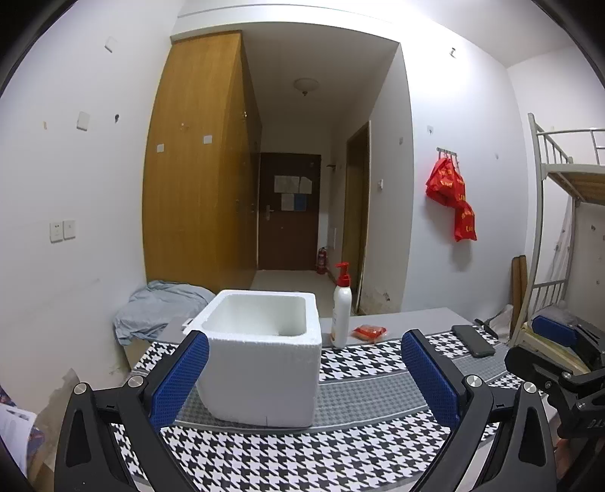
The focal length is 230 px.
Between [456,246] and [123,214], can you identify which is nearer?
[123,214]

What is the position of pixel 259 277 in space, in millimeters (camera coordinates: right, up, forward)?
(-707, -232, 3641)

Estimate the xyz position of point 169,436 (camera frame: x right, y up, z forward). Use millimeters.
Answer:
(-199, -256, 229)

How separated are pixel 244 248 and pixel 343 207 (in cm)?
140.5

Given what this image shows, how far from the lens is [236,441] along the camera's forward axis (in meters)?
0.249

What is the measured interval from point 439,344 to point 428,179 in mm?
1197

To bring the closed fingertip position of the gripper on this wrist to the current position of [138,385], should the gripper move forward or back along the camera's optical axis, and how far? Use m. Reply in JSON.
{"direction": "back", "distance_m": 0.070}

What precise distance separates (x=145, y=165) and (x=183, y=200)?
1.414ft

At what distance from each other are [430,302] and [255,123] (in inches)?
115.90

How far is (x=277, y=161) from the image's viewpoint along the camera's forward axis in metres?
3.703

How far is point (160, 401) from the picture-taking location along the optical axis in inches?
2.36

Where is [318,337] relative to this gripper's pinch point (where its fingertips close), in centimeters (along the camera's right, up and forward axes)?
(1.7, -5.4, 13.7)

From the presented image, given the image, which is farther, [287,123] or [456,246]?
[287,123]

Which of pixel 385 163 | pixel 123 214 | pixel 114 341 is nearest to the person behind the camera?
pixel 114 341

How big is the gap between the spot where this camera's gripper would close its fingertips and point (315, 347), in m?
0.136

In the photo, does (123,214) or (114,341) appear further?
(123,214)

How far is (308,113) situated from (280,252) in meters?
2.389

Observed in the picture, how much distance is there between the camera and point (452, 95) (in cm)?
122.3

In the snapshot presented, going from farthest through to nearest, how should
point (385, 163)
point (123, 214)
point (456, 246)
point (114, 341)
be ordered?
1. point (385, 163)
2. point (456, 246)
3. point (123, 214)
4. point (114, 341)

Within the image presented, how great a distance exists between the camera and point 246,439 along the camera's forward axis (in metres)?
0.257

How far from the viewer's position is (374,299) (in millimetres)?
2016

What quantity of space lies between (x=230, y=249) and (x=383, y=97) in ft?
6.289

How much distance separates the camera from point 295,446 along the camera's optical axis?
9.99 inches

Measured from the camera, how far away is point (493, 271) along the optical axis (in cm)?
159.2

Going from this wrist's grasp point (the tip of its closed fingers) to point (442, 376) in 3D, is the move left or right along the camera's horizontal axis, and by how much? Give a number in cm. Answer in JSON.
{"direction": "right", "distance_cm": 5.3}

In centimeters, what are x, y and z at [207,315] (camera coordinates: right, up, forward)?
(-14.1, -7.6, 31.2)

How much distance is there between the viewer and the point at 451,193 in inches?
50.04
